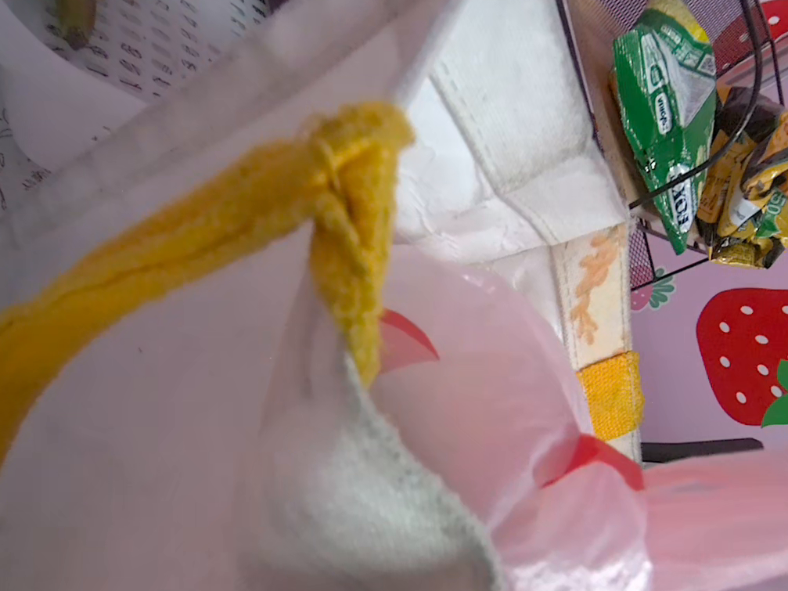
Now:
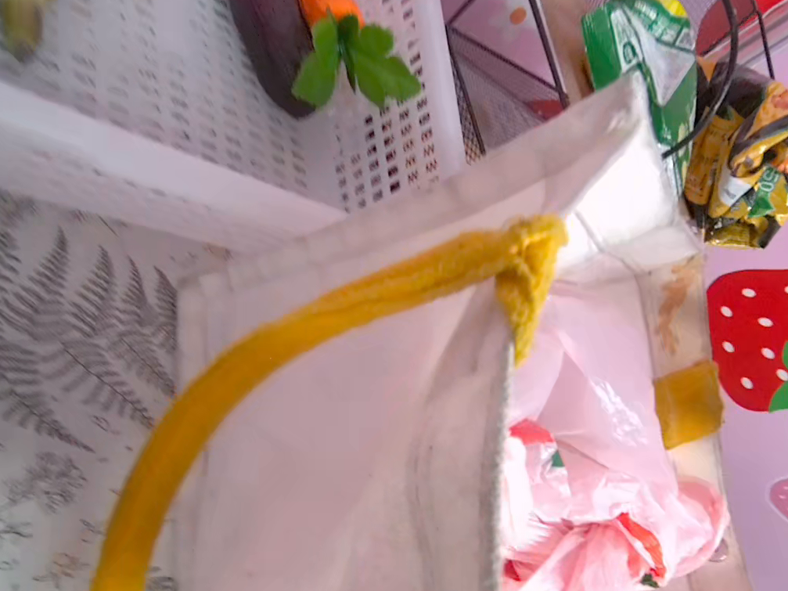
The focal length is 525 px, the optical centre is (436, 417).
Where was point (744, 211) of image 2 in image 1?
[751, 232]
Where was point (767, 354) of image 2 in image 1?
[762, 370]
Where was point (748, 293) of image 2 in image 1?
[746, 310]
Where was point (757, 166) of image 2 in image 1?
[767, 190]
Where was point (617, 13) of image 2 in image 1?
[646, 37]
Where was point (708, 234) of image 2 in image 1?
[715, 252]
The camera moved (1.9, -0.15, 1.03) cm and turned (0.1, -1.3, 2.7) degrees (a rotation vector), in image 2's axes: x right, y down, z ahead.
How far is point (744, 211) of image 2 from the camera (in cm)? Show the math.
Same point in image 1: (751, 232)
Lens distortion: small, but non-square pixels can throw off triangulation
Depth by eye: about 45.1 cm
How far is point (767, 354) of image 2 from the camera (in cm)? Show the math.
Same point in image 1: (762, 370)
Lens distortion: small
Without the rotation = (762, 370) rotated by (-0.1, 1.3, -2.7) degrees = (776, 354)
Shift in x = 776 - 767 = 9 px, too small to triangulate
Depth by eye: about 67.1 cm
